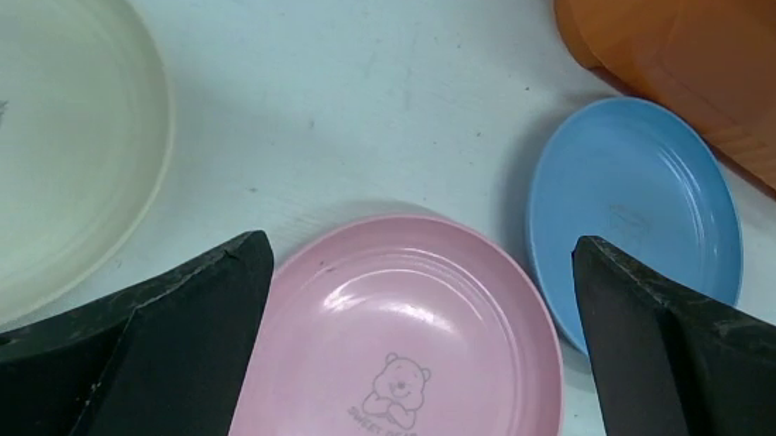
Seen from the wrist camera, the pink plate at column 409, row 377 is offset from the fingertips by 0.012 m to the left.
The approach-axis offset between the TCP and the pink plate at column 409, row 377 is 0.035 m.
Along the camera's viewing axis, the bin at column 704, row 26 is 0.327 m out.
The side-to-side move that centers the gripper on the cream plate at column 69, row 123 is 0.178 m to the left.
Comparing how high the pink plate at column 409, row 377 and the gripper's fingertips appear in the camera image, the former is lower.
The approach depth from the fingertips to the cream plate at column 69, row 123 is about 0.112 m.
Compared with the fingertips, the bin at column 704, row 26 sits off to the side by 0.162 m to the right.
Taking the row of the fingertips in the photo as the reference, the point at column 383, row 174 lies above it.
